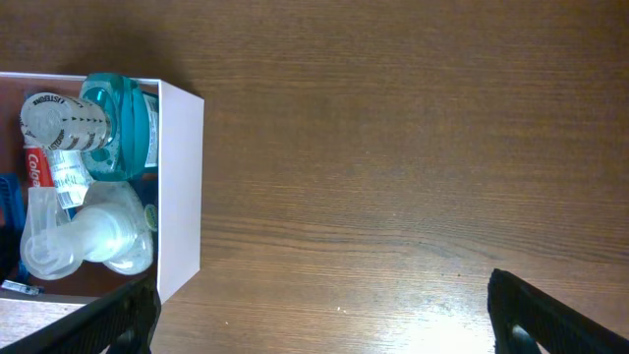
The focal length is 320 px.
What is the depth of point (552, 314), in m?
0.069
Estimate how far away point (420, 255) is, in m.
0.348
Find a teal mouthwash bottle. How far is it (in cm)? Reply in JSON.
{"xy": [101, 123], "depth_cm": 20.3}
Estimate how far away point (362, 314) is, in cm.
35.6
